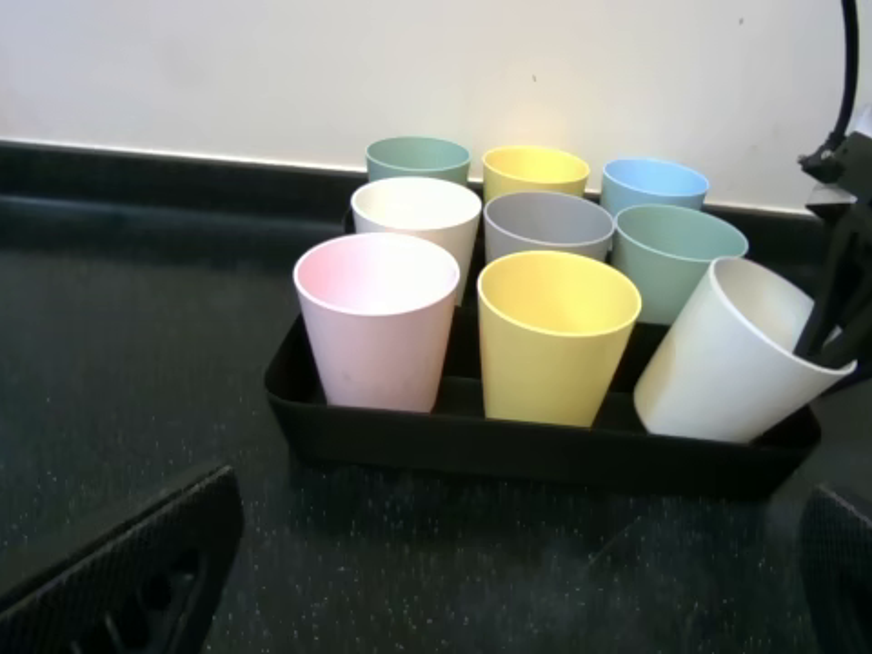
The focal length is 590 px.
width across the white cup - 6 cm
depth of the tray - 28 cm
